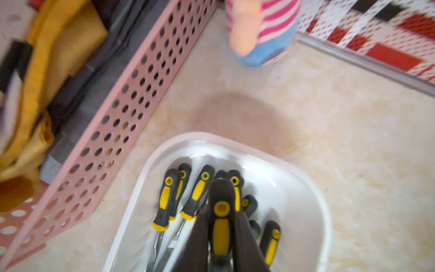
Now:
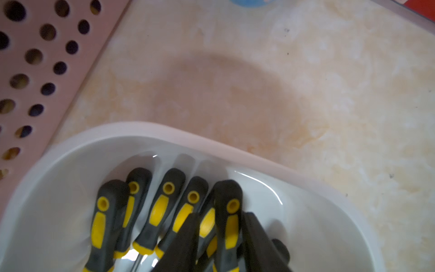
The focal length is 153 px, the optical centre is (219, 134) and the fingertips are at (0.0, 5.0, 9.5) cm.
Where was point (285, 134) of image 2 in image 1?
[279, 144]
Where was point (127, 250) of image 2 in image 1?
[175, 217]
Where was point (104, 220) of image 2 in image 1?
[168, 191]
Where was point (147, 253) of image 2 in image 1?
[189, 219]
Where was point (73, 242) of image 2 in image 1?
[148, 205]
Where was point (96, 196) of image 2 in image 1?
[163, 177]
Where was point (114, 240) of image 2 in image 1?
[171, 206]
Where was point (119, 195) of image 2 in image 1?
[178, 176]
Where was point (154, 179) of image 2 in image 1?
[193, 171]
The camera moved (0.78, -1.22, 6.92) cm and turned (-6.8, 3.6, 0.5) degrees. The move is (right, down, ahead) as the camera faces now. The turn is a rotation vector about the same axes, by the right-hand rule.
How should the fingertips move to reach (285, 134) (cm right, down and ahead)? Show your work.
Same point in image 1: (279, 144)
Lens distortion: small
Corrected for the turn = (279, 144) rotated by (6.8, -3.6, -0.5) degrees = (268, 125)
Parallax in x = 268 - 285 = -17 px
Pixels from centre = 268 - 219 = 49 px
Depth = (focal length × move right - pixels from centre × move ahead) / parallax = (153 × 0.78 - 49 × 6.92) / (-17) = (119.34 - 339.08) / (-17) = -219.74 / (-17) = 12.9 cm
Right of the camera = (x - centre x) × depth / focal length = (285 - 219) × 12.9 / 153 = 5.6 cm
Down from the camera = (y - centre y) × depth / focal length = (134 - 134) × 12.9 / 153 = 0.0 cm
From the fingertips = (right, down, depth) - fingertips = (5.6, 0.0, 12.9) - (0.0, 5.0, 9.5) = (5.6, -5.0, 3.4) cm
Would the fingertips close on that exact spot? no
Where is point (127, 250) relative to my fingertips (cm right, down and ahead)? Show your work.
Same point in image 1: (175, 217)
Lens distortion: small
Corrected for the turn = (175, 217) rotated by (6.8, -3.6, -0.5) degrees = (168, 197)
Parallax in y = 197 - 250 = -53 px
Pixels from centre = 197 - 134 = 63 px
Depth = (focal length × move down - pixels from centre × move ahead) / parallax = (153 × (-1.22) - 63 × 6.92) / (-53) = (-186.66 - 435.96) / (-53) = -622.62 / (-53) = 11.7 cm
Right of the camera ≈ -7.1 cm
Down from the camera ≈ 8.3 cm
From the fingertips = (right, down, depth) - fingertips = (-7.1, 8.3, 11.7) - (0.0, 5.0, 9.5) = (-7.1, 3.3, 2.2) cm
Would the fingertips close on that exact spot? no
